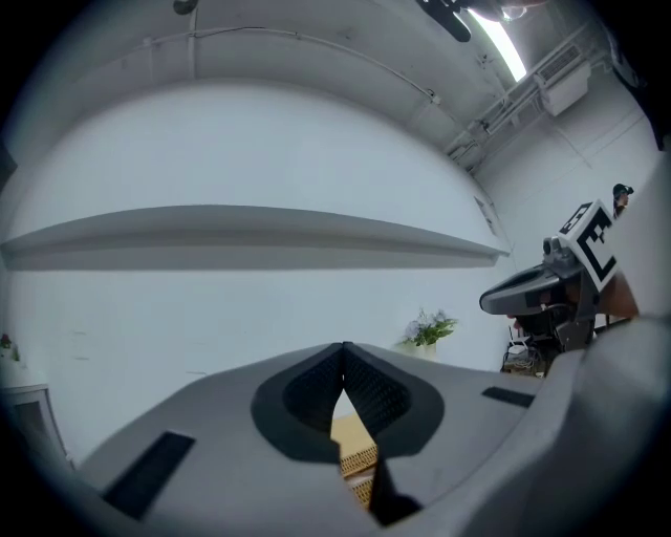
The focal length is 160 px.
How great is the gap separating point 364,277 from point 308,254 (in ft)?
0.87

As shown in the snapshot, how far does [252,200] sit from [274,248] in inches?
7.93

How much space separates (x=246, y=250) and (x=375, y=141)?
3.583ft

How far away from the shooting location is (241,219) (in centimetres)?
48.7

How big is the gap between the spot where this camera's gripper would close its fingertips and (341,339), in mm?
509

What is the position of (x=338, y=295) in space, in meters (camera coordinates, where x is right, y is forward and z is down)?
(0.003, 0.626, 0.116)

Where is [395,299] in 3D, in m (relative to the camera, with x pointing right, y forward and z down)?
(0.282, 0.730, 0.161)

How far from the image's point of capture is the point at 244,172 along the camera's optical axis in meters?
0.46

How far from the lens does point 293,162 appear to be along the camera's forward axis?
0.56 m

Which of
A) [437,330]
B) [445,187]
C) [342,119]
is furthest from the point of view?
[445,187]

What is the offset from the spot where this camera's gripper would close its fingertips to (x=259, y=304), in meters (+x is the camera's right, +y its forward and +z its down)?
(-0.275, 0.393, 0.079)

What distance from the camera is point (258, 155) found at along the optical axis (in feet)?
1.67

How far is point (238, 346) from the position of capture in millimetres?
430

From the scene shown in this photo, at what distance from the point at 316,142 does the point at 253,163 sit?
359 mm

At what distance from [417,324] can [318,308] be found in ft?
1.29

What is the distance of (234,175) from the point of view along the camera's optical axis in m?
0.44

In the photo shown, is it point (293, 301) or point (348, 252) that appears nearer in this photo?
point (293, 301)

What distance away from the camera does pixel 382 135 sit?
1022 millimetres

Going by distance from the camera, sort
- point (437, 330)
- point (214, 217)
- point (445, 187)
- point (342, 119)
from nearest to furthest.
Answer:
point (214, 217)
point (437, 330)
point (342, 119)
point (445, 187)

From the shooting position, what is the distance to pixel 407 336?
58.9cm

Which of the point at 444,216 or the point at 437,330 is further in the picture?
the point at 444,216

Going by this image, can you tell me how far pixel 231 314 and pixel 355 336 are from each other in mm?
461

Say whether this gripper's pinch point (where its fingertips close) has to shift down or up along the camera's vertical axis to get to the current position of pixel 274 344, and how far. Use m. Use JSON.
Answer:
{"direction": "down", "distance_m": 0.208}

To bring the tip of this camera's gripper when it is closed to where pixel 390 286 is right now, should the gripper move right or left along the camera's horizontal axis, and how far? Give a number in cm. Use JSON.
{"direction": "right", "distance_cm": 25.0}

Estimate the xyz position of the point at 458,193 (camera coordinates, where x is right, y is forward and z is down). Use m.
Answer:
(1.216, 1.278, -0.731)

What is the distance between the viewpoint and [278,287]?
0.55 m
